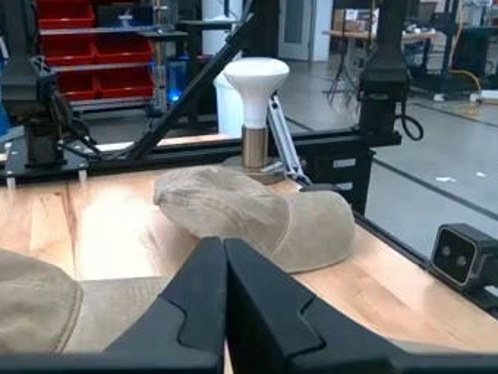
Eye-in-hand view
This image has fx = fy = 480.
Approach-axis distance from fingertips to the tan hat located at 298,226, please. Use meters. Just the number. 0.342
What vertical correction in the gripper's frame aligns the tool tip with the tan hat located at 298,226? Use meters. down by 0.154
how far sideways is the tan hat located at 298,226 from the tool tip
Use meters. right by 0.106
